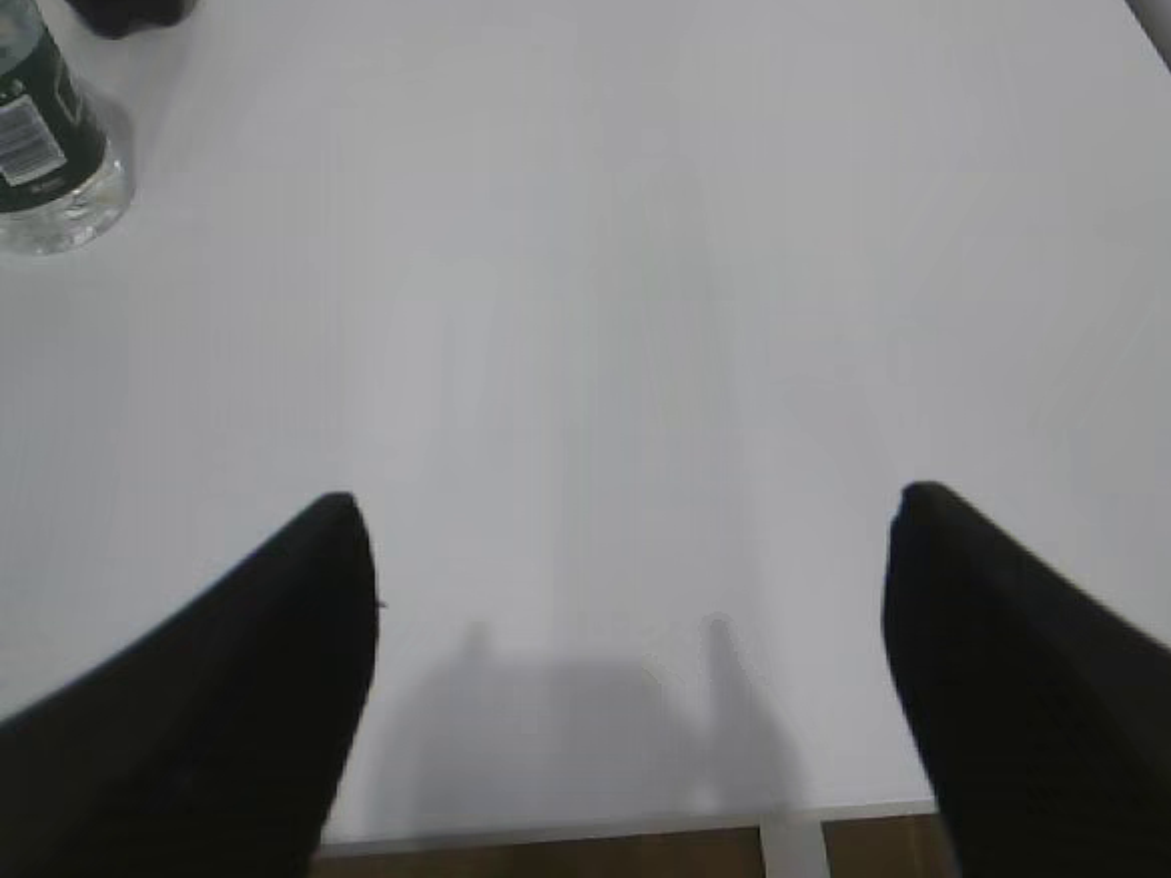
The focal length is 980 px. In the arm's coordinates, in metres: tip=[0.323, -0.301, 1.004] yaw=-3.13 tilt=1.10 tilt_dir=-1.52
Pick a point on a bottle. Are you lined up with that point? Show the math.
Bottle: at (65, 185)
Going straight down, the gripper lands at: (675, 869)
Error right in the picture ~ -0.203 m
Error up in the picture ~ 0.210 m
Picture right, in the arm's axes = (cos(yaw), sin(yaw)) = (cos(-3.13), sin(-3.13)) = (-1.000, -0.012)
Picture up, in the arm's axes = (-sin(yaw), cos(yaw)) = (0.012, -1.000)
Move = error right * picture right + error up * picture up = -0.203 * (-1.000, -0.012) + 0.210 * (0.012, -1.000) = (0.206, -0.208) m
Target = tip + move = (0.323, -0.301) + (0.206, -0.208) = (0.529, -0.509) m
Length of the move = sqrt(0.206**2 + (-0.208)**2) = 0.293 m
Lined up (within 0.02 m)? 0.293 >= 0.02, so no
